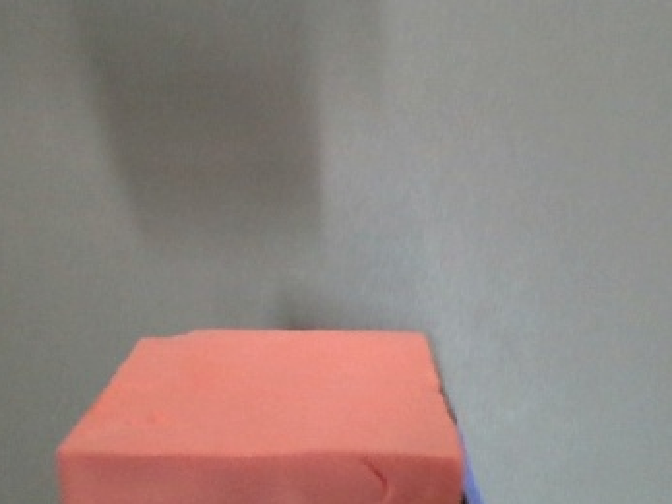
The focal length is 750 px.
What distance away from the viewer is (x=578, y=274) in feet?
0.932

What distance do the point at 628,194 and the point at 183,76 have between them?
6.51 inches

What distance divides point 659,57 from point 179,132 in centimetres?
17.0

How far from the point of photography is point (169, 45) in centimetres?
25.3

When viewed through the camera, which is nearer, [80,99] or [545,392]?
[80,99]

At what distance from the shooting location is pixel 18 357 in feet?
0.946

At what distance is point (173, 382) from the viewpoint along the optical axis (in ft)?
0.456

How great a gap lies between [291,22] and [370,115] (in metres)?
0.042

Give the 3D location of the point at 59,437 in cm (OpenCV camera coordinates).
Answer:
(-11.1, 7.4, 30.0)

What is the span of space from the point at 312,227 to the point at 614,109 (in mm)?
115

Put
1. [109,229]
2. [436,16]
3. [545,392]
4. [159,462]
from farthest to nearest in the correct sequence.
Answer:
1. [545,392]
2. [109,229]
3. [436,16]
4. [159,462]

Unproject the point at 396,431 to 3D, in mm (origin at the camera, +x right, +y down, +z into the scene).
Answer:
(10, 29, 122)

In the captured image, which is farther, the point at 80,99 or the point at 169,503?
the point at 80,99

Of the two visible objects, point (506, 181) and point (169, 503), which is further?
point (506, 181)

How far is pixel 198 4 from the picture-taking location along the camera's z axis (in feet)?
0.816

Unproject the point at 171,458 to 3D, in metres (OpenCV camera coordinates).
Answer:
(-0.025, 0.031, 0.114)

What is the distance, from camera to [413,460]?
11.5 centimetres

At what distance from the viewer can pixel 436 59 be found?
0.257 m

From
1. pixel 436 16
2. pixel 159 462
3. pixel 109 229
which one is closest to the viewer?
pixel 159 462

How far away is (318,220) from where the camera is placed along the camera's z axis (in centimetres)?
27.4

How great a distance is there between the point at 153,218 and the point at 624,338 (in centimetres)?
18.5

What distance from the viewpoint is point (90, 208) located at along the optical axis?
0.887ft

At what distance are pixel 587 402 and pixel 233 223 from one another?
0.515 ft
